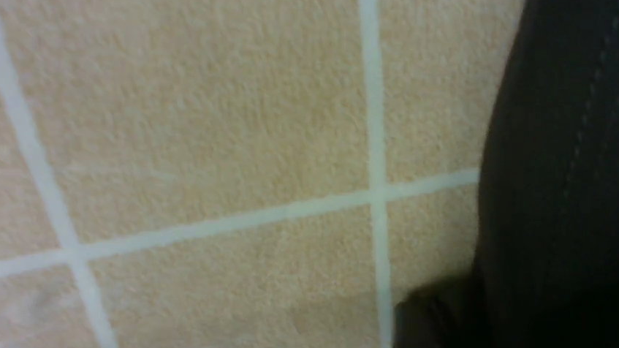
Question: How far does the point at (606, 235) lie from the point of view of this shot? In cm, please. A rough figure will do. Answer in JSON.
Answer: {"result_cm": 11}

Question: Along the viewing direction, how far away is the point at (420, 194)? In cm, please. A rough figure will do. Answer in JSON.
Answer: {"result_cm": 11}

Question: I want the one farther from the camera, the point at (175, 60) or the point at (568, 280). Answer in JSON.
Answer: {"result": "point at (568, 280)"}

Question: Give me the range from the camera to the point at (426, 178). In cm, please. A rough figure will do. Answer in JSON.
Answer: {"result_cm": 11}

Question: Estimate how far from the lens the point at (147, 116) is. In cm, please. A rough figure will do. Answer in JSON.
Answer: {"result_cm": 9}

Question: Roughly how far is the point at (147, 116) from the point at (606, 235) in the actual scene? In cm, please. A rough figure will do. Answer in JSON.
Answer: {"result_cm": 8}

